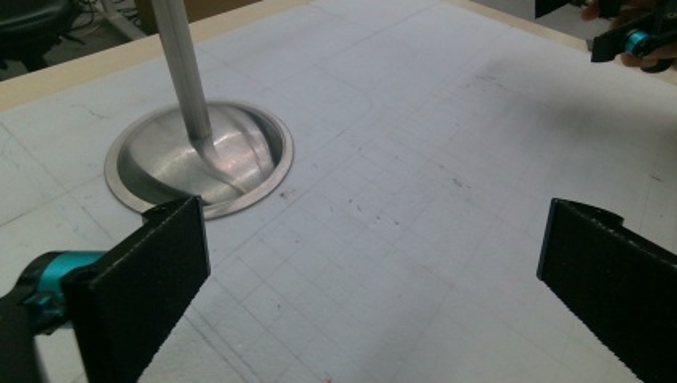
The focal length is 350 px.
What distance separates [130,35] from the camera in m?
1.56

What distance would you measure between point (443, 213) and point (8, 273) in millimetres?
288

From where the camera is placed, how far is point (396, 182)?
0.948 feet

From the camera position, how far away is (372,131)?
1.087ft

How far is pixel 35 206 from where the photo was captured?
0.24 metres

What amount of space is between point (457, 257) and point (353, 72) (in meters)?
0.25

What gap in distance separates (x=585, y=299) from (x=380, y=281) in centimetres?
15.5

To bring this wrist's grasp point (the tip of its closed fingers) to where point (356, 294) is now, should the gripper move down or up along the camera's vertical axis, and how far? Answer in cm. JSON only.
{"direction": "down", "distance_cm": 5.8}

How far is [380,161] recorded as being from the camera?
0.998 feet

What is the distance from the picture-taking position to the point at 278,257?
0.23m

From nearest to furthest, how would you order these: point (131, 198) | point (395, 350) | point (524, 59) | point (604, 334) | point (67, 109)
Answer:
point (604, 334) < point (395, 350) < point (131, 198) < point (67, 109) < point (524, 59)

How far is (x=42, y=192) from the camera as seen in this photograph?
248 mm

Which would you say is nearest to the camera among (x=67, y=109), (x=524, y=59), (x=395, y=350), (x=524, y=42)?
(x=395, y=350)

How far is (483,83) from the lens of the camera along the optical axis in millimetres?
413

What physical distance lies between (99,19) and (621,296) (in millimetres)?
2257

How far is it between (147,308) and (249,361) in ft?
0.46

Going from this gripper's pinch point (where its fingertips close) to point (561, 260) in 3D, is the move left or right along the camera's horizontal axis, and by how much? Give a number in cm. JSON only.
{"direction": "right", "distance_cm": 4.5}

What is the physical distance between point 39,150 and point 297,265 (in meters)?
0.23

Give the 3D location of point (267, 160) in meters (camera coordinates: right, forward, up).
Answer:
(-0.059, 0.285, 0.026)

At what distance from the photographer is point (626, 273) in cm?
6.8

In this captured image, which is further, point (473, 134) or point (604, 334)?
point (473, 134)

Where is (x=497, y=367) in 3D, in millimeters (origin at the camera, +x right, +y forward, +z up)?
(91, 197, -101)

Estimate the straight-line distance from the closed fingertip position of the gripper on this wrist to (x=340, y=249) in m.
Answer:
0.13

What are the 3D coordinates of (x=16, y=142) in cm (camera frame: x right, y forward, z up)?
(-26.0, 27.8, 3.9)

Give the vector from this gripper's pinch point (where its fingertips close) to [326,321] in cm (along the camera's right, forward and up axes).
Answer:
(-1.7, 9.2, -7.0)

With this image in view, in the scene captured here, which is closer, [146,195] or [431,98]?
[146,195]

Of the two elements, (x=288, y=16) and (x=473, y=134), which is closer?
(x=473, y=134)
